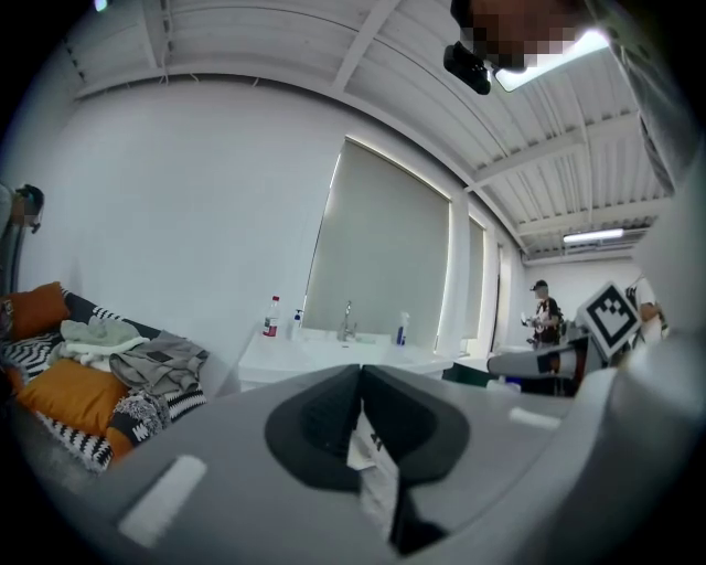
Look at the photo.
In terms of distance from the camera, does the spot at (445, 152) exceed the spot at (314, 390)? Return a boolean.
true
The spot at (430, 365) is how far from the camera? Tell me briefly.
About 0.7 meters from the camera.
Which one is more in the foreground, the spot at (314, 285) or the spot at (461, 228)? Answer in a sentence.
The spot at (314, 285) is closer.
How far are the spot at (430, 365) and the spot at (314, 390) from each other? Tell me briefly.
Roughly 0.8 meters in a straight line.
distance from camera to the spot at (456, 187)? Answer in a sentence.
I'd say 1.8 meters.
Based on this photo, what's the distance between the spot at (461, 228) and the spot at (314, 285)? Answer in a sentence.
I'd say 1.8 meters.
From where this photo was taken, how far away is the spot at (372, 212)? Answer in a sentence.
It's 1.4 meters away.
